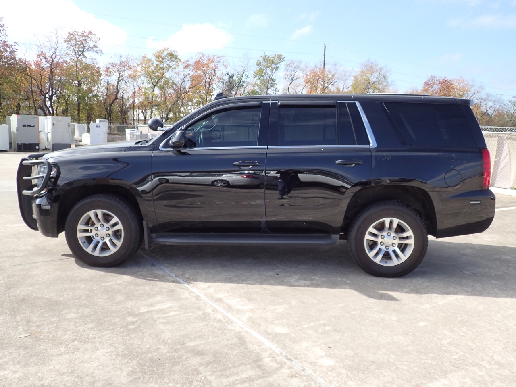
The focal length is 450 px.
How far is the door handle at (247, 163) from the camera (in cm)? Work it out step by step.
Opposite edges: (232, 164), (259, 163)
Actual size ≈ 26.8 cm
Apparent size = √((259 - 232)² + (164 - 163)²) = 27 px
Depth = focal length · actual size / apparent size = 450 · 26.8 / 27 = 446.7 cm
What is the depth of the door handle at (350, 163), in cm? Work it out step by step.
Opposite edges: (335, 162), (362, 162)
Actual size ≈ 27.0 cm
Apparent size = 362 - 335 = 27 px
Depth = focal length · actual size / apparent size = 450 · 27.0 / 27 = 450.0 cm
